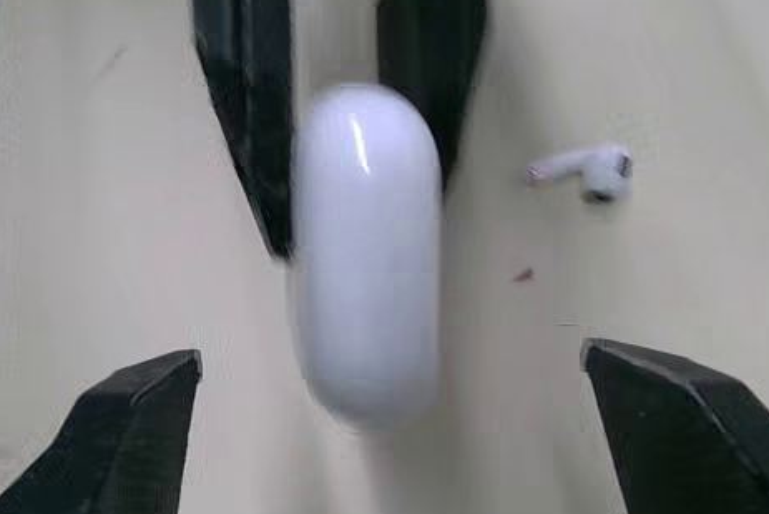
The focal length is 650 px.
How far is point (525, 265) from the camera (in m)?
0.195
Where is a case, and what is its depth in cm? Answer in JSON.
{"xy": [367, 252], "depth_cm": 8.8}
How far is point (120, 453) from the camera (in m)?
0.067
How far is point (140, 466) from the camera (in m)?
0.073
